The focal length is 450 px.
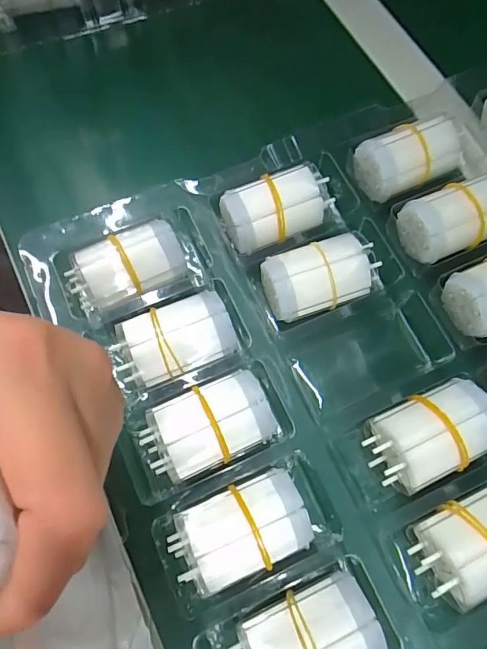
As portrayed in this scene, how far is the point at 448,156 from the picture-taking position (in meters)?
0.283

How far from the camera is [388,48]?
0.417 m

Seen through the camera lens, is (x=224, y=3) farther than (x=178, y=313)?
Yes

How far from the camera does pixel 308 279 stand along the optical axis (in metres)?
0.250

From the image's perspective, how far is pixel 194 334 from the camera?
0.777 feet

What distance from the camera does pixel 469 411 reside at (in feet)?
0.736

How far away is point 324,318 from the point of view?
274 mm

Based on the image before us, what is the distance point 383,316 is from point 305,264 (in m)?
0.065

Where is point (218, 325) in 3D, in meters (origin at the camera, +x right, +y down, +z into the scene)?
(-0.013, 0.001, 0.240)

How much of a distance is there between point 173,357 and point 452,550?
16.0 centimetres

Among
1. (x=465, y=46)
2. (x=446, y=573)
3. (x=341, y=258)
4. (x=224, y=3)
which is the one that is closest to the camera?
(x=446, y=573)

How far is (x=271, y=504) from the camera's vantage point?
0.210m

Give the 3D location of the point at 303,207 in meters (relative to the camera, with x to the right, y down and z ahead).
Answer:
(0.036, -0.069, 0.268)

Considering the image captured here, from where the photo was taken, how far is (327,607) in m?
0.201

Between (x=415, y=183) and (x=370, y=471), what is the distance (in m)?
0.178

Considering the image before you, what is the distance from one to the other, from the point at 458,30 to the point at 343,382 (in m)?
0.567

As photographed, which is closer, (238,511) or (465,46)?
(238,511)

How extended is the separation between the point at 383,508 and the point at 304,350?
0.316 feet

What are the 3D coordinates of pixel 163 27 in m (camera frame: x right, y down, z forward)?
(-0.066, -0.246, 0.374)

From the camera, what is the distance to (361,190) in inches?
11.88

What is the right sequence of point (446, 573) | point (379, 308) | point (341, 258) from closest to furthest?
point (446, 573) < point (341, 258) < point (379, 308)

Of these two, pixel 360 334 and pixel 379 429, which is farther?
pixel 360 334
